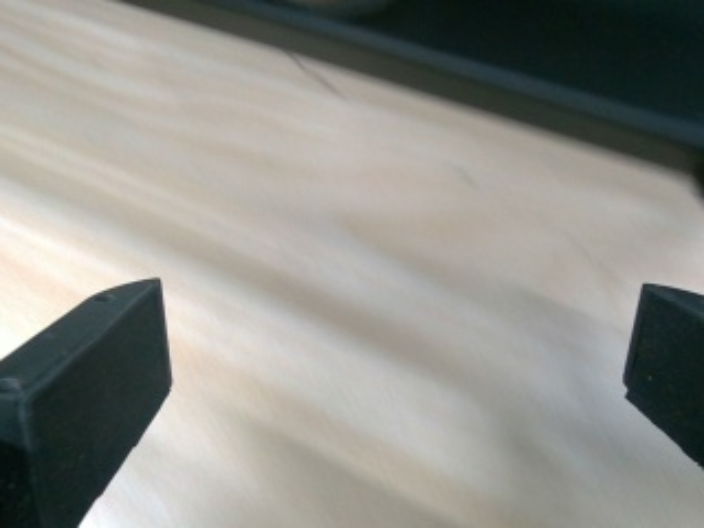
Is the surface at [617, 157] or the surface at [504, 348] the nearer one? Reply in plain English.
The surface at [504, 348] is closer.
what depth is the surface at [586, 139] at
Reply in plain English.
Around 22.7 centimeters.
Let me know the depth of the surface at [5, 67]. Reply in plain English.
The camera is 27.2 centimeters from the surface at [5, 67].
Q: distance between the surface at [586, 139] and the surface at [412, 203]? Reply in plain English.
About 9.1 centimeters.
